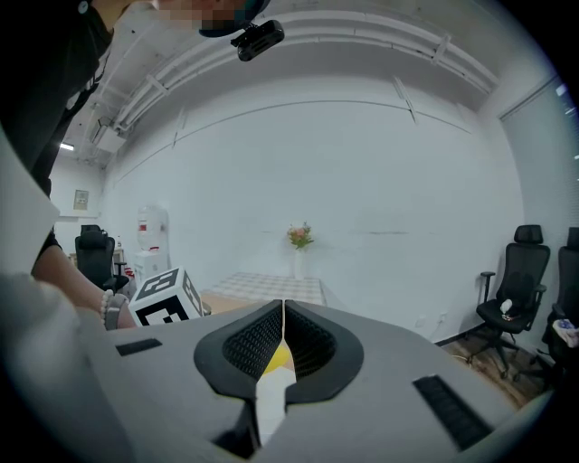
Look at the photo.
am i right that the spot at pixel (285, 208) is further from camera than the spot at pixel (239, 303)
yep
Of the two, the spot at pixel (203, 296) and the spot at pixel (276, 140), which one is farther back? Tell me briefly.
Farther: the spot at pixel (276, 140)
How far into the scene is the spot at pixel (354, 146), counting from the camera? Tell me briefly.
762 mm.
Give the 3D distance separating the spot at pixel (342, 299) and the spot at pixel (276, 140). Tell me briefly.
Looks like 1177 mm.
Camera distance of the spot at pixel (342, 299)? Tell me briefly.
The camera is 807 mm from the spot at pixel (342, 299).
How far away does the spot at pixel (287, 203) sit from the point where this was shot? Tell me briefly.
The spot at pixel (287, 203) sits about 864 mm away.
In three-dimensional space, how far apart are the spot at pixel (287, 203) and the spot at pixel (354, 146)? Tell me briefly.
591 mm
